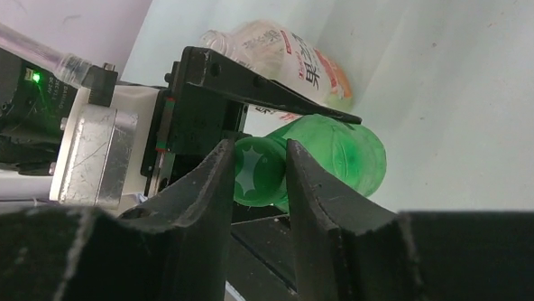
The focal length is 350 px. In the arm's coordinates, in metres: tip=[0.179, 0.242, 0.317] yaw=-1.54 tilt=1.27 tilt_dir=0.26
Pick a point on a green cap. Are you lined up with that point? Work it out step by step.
Green cap: at (260, 156)
Spot straight below the gripper: (266, 148)
Error right in the picture ≈ -0.002 m
Error up in the picture ≈ -0.004 m
Picture right, in the arm's axes = (cos(yaw), sin(yaw)) = (cos(-1.54), sin(-1.54)) = (0.031, -1.000)
Picture up, in the arm's axes = (-sin(yaw), cos(yaw)) = (1.000, 0.031)
Move = error right * picture right + error up * picture up = -0.002 * (0.031, -1.000) + (-0.004) * (1.000, 0.031) = (-0.004, 0.002) m
New position = tip + move = (0.179, 0.242) + (-0.004, 0.002) = (0.175, 0.244) m
Length of the move = sqrt((-0.004)^2 + 0.002^2) = 0.004 m
Lined up (within 0.02 m)? 0.004 < 0.02, so yes
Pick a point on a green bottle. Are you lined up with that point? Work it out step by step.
Green bottle: at (345, 149)
Spot straight below the gripper: (266, 148)
Error right in the picture ≈ 0.008 m
Error up in the picture ≈ 0.008 m
Picture right, in the arm's axes = (cos(yaw), sin(yaw)) = (cos(-1.54), sin(-1.54)) = (0.031, -1.000)
Picture up, in the arm's axes = (-sin(yaw), cos(yaw)) = (1.000, 0.031)
Move = error right * picture right + error up * picture up = 0.008 * (0.031, -1.000) + 0.008 * (1.000, 0.031) = (0.008, -0.008) m
New position = tip + move = (0.179, 0.242) + (0.008, -0.008) = (0.187, 0.234) m
Length of the move = sqrt(0.008^2 + (-0.008)^2) = 0.011 m
Lined up (within 0.02 m)? 0.011 < 0.02, so yes
